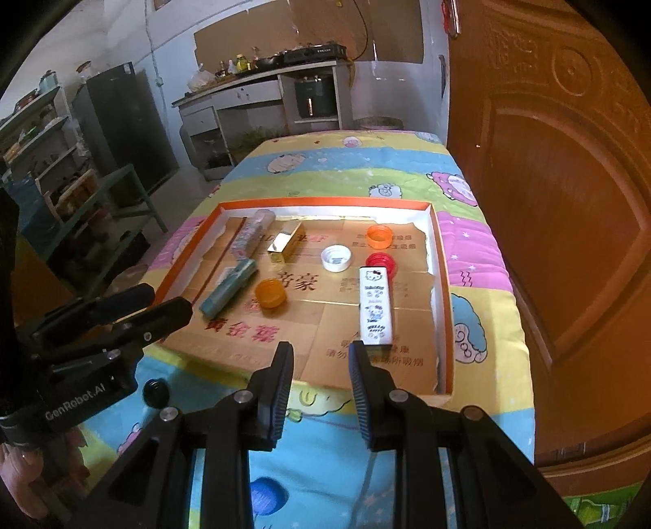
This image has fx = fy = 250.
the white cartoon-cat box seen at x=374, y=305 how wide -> 2.7 centimetres
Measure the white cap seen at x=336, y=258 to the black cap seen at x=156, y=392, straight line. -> 23.3 centimetres
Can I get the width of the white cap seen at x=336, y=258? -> 3.1 centimetres
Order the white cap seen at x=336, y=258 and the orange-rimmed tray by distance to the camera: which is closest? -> the orange-rimmed tray
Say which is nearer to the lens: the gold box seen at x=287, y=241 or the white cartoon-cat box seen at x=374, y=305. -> the white cartoon-cat box
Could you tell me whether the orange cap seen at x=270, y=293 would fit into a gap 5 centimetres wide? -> yes
